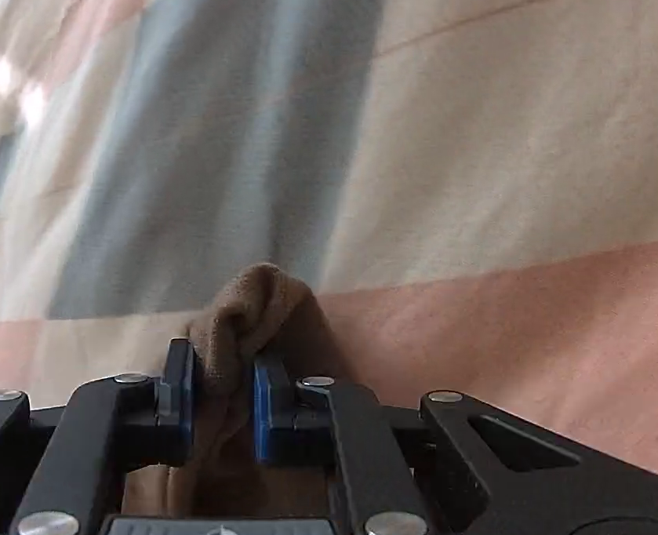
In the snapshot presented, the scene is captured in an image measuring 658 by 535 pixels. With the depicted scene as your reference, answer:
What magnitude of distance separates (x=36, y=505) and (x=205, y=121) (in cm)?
15.6

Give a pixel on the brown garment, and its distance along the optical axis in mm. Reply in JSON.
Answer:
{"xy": [257, 304], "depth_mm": 126}

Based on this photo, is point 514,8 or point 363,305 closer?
point 514,8

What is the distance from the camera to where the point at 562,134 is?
0.413 feet

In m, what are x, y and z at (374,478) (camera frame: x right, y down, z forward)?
(0.006, 0.027, 0.071)

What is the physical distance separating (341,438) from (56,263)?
212 millimetres

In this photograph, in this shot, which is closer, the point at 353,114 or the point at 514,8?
the point at 514,8

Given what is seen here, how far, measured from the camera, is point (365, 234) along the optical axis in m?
0.158

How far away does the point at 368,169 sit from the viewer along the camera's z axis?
6.17 inches

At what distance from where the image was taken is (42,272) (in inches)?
10.13

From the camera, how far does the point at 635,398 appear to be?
0.374 feet

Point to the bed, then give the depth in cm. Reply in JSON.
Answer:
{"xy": [465, 22], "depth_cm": 13.6}

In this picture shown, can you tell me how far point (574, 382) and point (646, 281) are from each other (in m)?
0.027

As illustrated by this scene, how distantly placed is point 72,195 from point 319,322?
0.154 meters

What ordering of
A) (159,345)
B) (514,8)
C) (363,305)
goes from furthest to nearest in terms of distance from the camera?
1. (159,345)
2. (363,305)
3. (514,8)

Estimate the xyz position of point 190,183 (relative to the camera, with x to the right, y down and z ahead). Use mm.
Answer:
(-48, -29, 199)

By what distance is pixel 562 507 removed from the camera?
6.5 cm

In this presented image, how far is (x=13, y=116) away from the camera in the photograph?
0.324 metres

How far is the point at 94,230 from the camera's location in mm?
230
